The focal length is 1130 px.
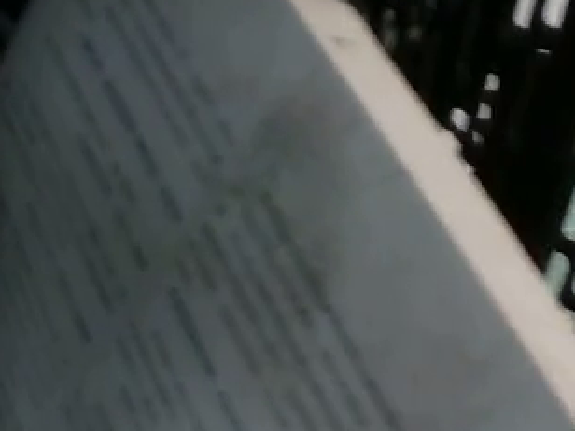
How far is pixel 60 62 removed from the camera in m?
0.30

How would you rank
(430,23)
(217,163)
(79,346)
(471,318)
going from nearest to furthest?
(471,318) < (217,163) < (79,346) < (430,23)

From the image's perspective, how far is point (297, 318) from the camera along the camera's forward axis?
0.24 metres

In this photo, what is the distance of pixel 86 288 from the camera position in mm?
296

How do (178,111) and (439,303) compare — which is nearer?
(439,303)

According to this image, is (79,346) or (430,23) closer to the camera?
(79,346)

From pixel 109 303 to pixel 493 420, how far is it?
120 millimetres

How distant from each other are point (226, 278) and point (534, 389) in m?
0.08

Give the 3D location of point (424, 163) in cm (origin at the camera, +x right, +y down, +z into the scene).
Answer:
(2.6, -1.0, 21.5)

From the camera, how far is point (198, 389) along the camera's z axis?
0.26 meters

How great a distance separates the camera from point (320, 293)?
0.23 meters

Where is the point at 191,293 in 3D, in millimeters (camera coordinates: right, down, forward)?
(-22, 18, 263)

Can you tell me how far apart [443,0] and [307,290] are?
0.17 m

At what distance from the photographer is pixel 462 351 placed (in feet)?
0.67

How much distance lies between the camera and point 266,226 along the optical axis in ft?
0.80

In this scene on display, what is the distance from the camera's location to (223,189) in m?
0.25

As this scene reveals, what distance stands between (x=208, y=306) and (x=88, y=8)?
88mm

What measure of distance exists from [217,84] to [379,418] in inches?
3.24

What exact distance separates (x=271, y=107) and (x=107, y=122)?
6.3 centimetres

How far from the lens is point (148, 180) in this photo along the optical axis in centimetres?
27.4

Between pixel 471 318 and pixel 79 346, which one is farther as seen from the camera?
pixel 79 346

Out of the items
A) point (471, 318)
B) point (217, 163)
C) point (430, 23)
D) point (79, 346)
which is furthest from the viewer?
point (430, 23)

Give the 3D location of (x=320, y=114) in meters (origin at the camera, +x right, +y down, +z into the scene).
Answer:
(0.007, -0.020, 0.229)
